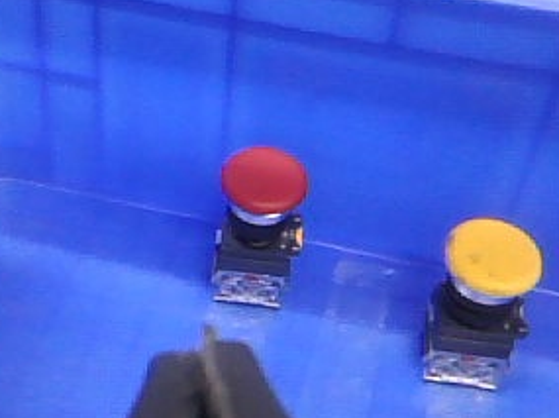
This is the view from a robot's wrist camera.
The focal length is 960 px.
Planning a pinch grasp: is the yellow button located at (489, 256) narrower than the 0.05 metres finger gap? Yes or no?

yes

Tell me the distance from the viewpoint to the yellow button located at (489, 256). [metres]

about 0.397 metres

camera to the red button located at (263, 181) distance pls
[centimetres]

about 42.5 centimetres

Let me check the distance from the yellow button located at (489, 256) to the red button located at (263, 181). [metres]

about 0.099 metres

